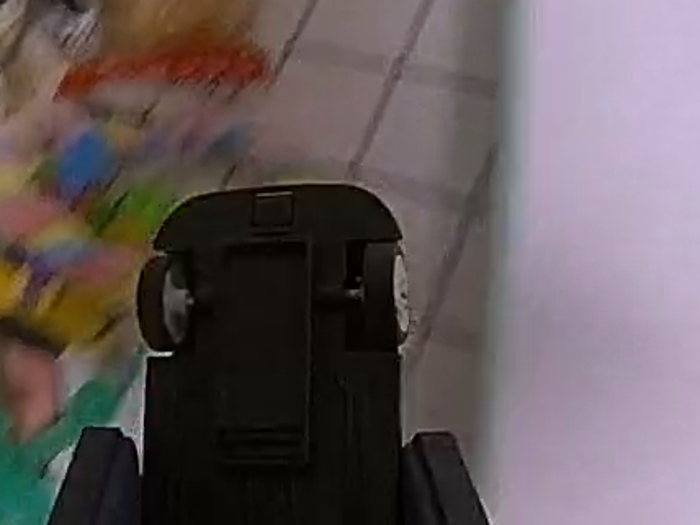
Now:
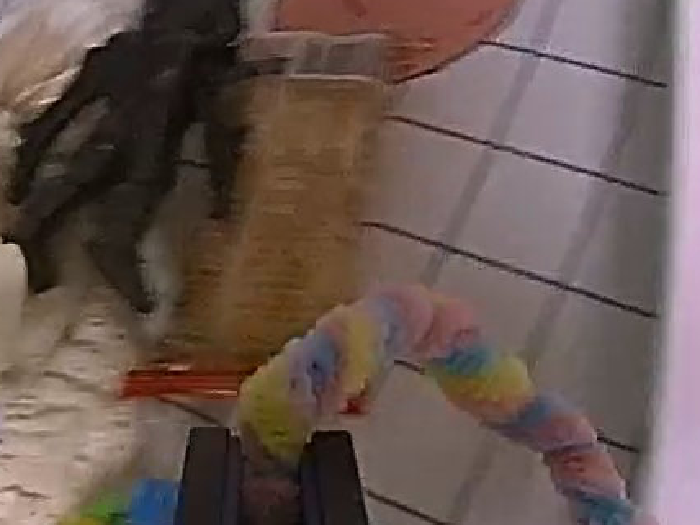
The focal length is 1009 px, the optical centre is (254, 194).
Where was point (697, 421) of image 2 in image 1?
[567, 64]
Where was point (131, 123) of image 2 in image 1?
out of view
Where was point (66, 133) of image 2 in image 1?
out of view
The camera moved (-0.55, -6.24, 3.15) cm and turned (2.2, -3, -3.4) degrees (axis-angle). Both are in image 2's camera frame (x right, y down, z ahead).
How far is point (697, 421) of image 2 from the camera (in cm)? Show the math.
In image 1: (567, 64)
Lens distortion: too large to triangulate
Depth ≈ 18.7 cm
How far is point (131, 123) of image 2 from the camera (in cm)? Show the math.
In image 1: out of view, so can't triangulate
Depth ≈ 23.1 cm
